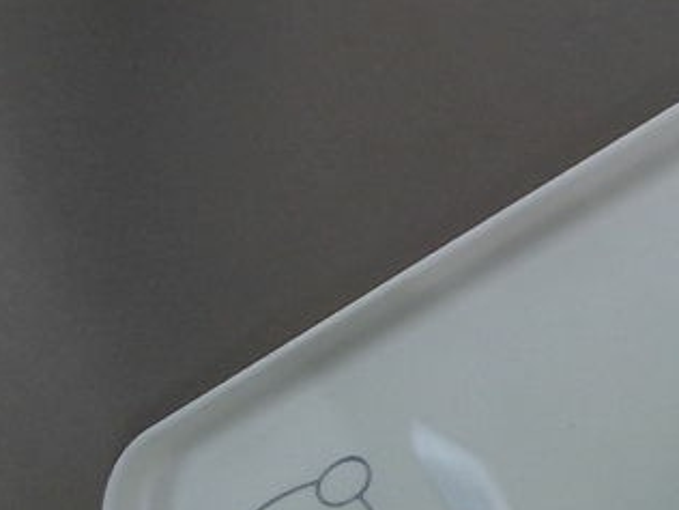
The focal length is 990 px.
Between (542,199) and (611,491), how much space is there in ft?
0.261

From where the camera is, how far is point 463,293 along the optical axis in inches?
10.86

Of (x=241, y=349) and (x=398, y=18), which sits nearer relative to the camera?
(x=398, y=18)

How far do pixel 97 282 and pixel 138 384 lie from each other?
36 millimetres

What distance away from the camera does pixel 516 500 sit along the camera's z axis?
0.874 feet

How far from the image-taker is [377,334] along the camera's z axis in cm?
28.8

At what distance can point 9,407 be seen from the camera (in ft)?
1.157

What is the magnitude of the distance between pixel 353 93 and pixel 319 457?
107 mm

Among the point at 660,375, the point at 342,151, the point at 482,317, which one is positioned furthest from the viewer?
the point at 342,151

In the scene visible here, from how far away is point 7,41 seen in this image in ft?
1.177

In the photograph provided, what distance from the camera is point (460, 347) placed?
275mm

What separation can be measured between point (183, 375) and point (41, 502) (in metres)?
0.070

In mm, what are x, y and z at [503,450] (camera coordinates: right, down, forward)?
(45, 54, 269)

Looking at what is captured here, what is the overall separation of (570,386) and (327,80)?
115 mm

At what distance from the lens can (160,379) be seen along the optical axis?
1.063 ft

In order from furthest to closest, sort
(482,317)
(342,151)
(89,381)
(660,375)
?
(89,381) > (342,151) > (482,317) > (660,375)

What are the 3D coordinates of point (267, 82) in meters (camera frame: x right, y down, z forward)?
(-0.022, -0.053, 0.310)

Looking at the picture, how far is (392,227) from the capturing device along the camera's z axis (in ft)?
0.945

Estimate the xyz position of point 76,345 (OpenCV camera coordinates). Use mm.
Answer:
(-85, 30, 340)

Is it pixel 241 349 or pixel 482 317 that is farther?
pixel 241 349

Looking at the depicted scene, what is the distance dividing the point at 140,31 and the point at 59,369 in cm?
11.4

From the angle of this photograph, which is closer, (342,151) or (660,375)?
(660,375)

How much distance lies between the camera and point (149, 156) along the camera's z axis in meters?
0.329
